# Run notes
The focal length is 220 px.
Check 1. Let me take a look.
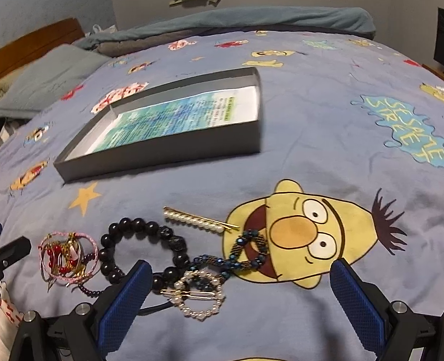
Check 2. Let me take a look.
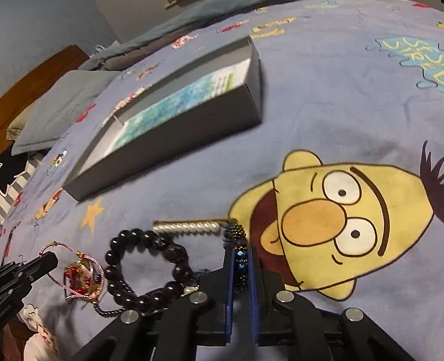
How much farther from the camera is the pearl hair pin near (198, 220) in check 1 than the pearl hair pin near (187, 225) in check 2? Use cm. 3 centimeters.
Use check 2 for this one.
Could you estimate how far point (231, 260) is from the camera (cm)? 10 centimeters.
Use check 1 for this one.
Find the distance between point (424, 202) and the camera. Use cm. 14 centimeters.
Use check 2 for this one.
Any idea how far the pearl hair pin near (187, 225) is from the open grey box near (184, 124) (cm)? 8 centimeters.
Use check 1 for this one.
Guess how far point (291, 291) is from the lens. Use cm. 14 centimeters.
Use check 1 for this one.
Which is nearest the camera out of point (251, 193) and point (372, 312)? Point (372, 312).
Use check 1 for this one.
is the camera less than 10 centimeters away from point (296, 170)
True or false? False.
